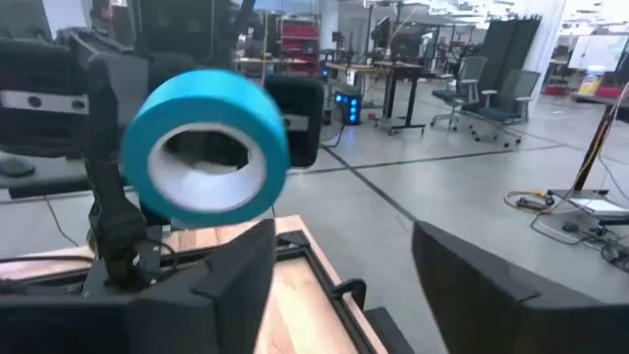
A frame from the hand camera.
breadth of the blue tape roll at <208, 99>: 0.060 meters
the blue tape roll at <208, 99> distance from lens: 0.110 meters
